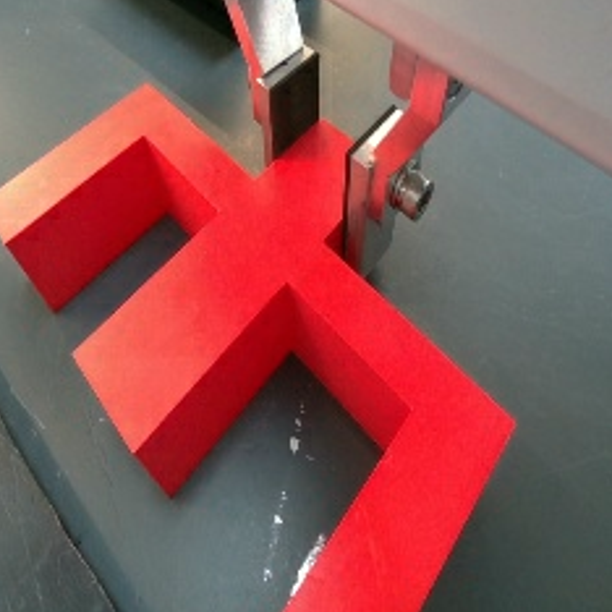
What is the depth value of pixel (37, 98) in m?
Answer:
approximately 0.207 m
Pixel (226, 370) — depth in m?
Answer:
approximately 0.111 m
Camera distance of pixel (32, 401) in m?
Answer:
approximately 0.134 m
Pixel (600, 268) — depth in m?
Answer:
approximately 0.151 m
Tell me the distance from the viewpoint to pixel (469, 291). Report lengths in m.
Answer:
approximately 0.148 m
